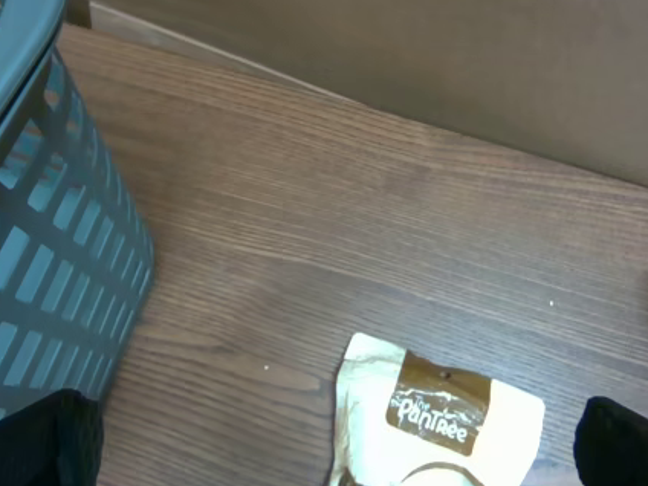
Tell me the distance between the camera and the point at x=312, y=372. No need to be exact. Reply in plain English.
It's about 15 inches away.
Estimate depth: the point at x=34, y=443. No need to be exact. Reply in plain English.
I'd say 3 inches.
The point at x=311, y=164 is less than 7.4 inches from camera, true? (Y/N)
N
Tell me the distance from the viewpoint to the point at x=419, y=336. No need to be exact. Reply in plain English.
Looks like 16 inches.
